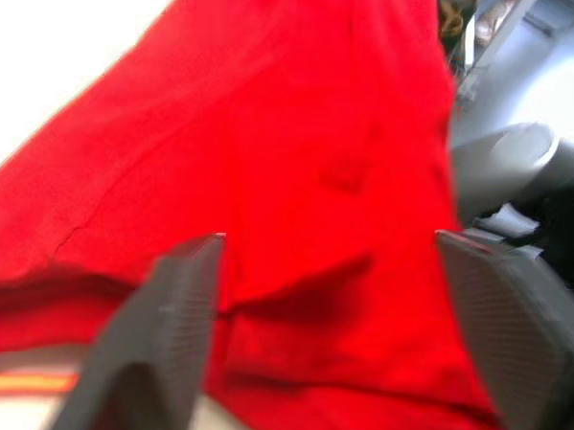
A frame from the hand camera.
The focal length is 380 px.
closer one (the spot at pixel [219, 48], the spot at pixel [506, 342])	the spot at pixel [506, 342]
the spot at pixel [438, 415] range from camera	131 mm
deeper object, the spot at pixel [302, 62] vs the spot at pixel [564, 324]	the spot at pixel [302, 62]
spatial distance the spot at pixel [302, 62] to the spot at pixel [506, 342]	181 mm
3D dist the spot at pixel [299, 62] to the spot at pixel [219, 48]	44 mm
